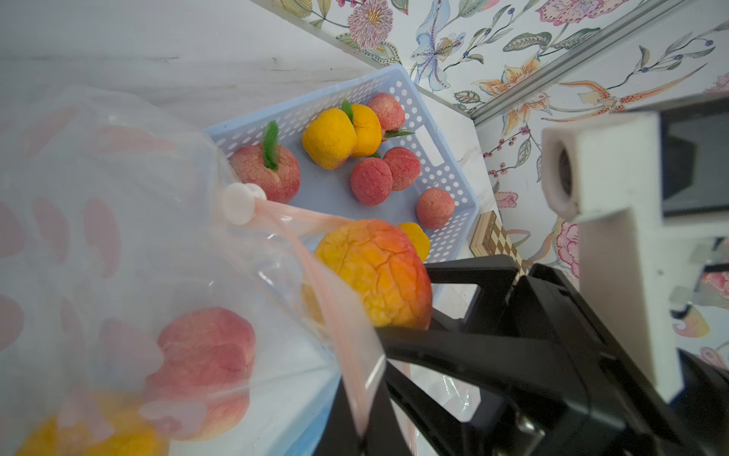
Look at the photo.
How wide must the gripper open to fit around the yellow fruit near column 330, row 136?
approximately 5.9 cm

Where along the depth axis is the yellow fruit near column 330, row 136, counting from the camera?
approximately 28.6 cm

